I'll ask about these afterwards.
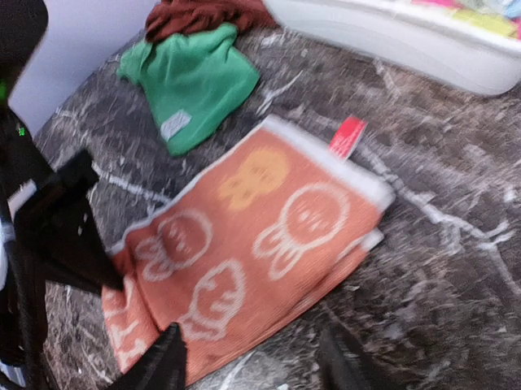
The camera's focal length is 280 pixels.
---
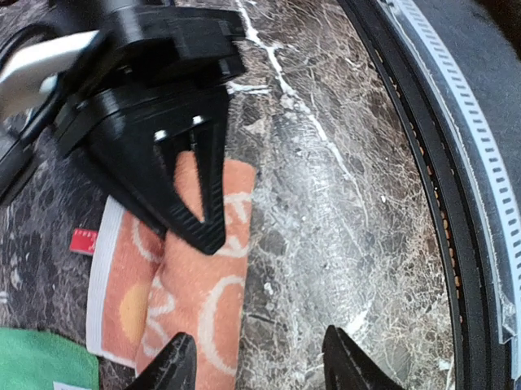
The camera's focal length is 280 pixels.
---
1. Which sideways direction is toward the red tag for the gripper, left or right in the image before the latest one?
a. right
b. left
a. right
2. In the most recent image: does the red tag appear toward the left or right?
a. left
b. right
a. left
